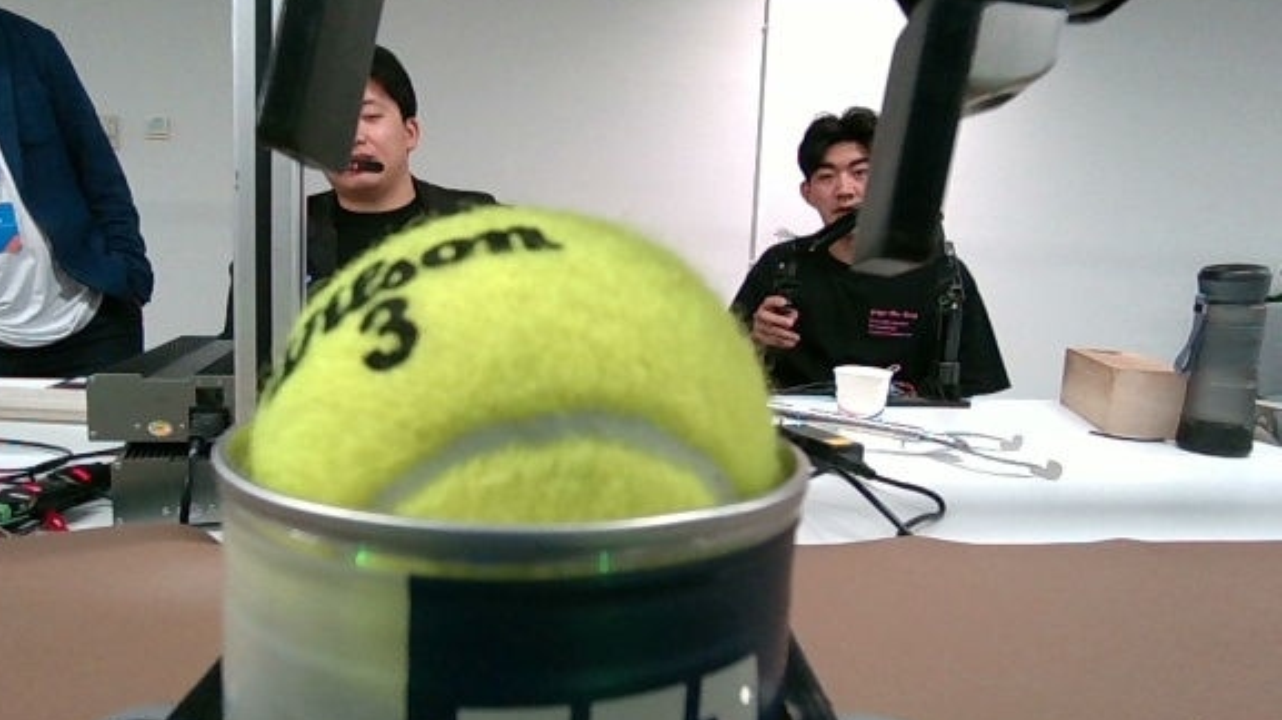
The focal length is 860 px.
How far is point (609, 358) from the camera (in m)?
0.099
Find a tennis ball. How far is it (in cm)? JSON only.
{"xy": [509, 363], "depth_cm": 9.7}
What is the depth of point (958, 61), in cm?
15.0
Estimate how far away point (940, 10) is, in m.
0.150
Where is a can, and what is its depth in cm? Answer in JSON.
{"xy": [461, 696], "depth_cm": 8.4}
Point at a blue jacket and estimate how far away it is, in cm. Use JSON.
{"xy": [69, 178], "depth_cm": 152.7}
